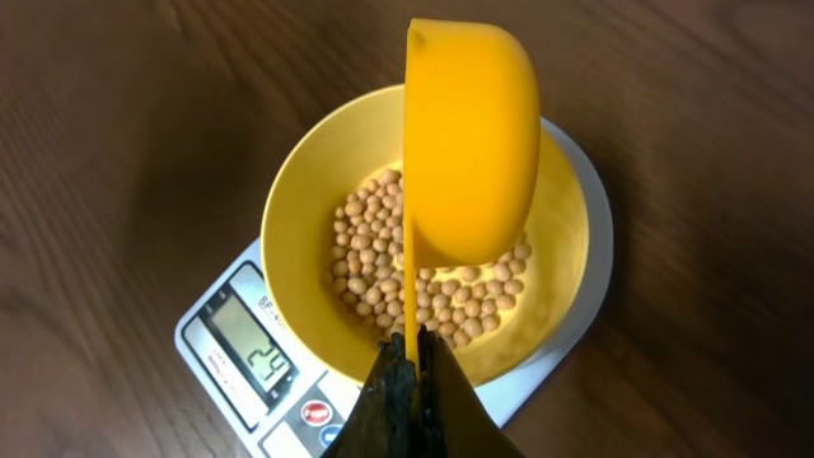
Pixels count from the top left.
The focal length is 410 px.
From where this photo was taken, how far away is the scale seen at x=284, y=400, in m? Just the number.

0.198

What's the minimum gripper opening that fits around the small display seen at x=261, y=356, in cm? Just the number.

1.8

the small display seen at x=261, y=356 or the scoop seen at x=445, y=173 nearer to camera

scoop

